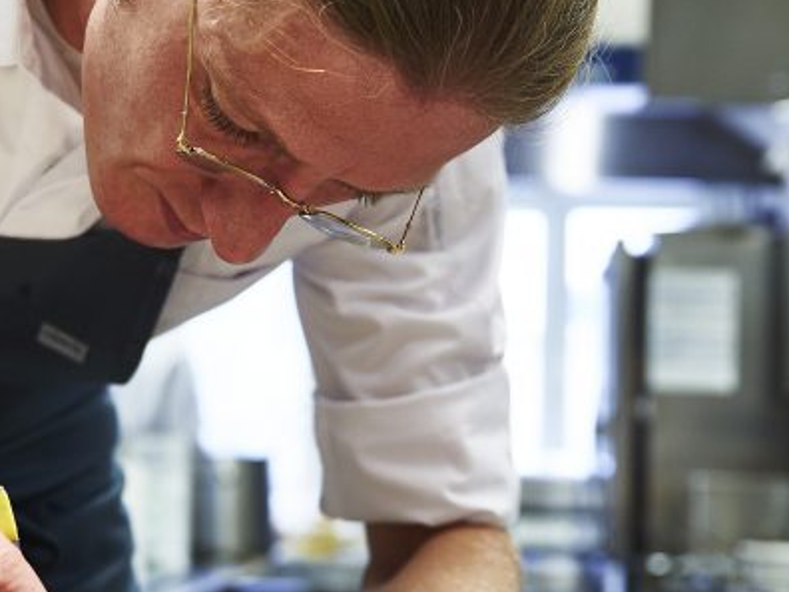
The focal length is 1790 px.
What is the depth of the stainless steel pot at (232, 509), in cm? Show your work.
Edge pixels: (232, 456), (232, 565)
True size ≈ 31.5 cm
Size in the image = 565 - 456 = 109 px
Depth = focal length * true size / size in the image = 1790 * 31.5 / 109 = 517.3 cm
